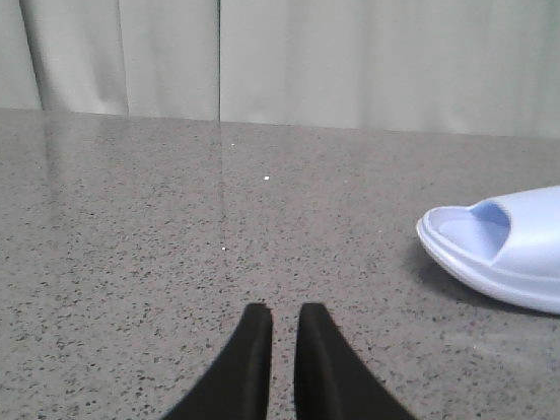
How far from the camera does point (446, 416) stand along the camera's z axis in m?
0.213

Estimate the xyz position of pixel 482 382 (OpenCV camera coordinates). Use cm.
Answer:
(9.2, 7.9, 23.1)

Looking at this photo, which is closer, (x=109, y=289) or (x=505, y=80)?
(x=109, y=289)

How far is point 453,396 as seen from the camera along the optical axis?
0.223 meters

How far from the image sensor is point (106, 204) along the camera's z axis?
400 millimetres

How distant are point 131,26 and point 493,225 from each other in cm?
48.6

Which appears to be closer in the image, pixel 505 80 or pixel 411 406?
pixel 411 406

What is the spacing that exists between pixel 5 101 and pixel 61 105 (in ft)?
0.247

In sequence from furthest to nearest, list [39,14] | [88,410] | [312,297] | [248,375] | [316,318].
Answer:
[39,14] → [312,297] → [88,410] → [316,318] → [248,375]

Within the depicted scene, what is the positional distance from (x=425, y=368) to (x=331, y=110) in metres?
0.431

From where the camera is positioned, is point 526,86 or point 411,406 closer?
point 411,406

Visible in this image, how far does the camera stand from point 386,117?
0.623 meters

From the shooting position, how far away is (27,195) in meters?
0.413

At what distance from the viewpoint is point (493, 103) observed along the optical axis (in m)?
0.600

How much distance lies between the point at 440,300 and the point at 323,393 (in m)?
0.229

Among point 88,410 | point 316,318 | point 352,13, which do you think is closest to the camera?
point 316,318

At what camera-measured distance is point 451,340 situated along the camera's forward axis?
0.257m

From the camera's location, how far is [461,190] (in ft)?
1.458

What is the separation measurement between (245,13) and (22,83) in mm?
309

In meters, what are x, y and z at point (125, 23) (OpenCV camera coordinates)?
(-0.187, -0.226, 0.607)

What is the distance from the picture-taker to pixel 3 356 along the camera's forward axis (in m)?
0.240

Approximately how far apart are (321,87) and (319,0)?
0.099m

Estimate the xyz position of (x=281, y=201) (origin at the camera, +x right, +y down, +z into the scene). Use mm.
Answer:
(1, -7, 414)
